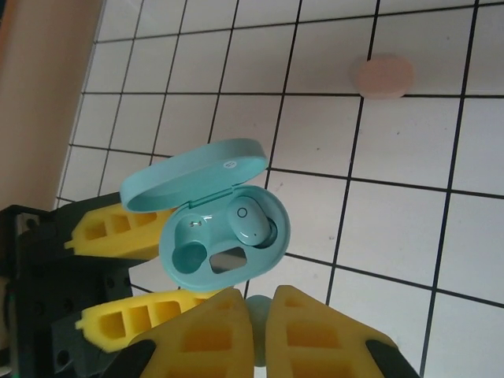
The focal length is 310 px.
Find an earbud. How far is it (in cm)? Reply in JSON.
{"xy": [250, 226], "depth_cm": 12.5}
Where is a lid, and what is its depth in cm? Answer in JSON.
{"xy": [201, 172], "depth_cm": 10.6}
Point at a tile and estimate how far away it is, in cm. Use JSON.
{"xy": [405, 142], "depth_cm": 33.7}
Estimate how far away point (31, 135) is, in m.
0.577
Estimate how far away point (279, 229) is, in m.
0.130
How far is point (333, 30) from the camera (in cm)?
39.0
